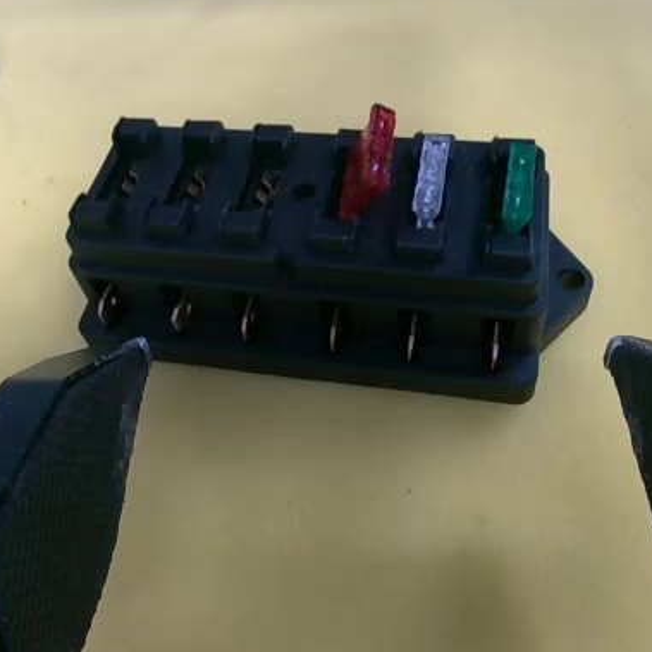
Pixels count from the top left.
Q: Imagine wiping the image blank with a sideways stroke beginning at the right border. Does the green fuse at pixel column 523, row 152 vanish ahead of the centre point? Answer in JSON.
A: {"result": "yes"}
Q: If a divider were set up midway between the red fuse at pixel column 367, row 183 and the green fuse at pixel column 523, row 152, which compartment would the red fuse at pixel column 367, row 183 end up in, from the camera's view: right or left? Answer in JSON.
A: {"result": "left"}
